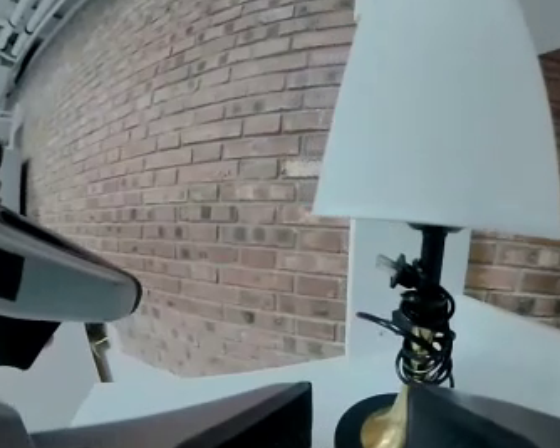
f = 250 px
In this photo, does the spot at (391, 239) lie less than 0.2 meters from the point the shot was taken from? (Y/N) N.
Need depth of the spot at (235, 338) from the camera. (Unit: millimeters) Approximately 749 millimeters.
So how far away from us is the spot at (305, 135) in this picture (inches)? Approximately 24.7 inches.
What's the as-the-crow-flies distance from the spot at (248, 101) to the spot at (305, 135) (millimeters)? Approximately 208 millimeters.
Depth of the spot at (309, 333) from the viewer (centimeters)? Approximately 63.2 centimeters.
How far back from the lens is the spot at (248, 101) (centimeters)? Approximately 70.9 centimeters.
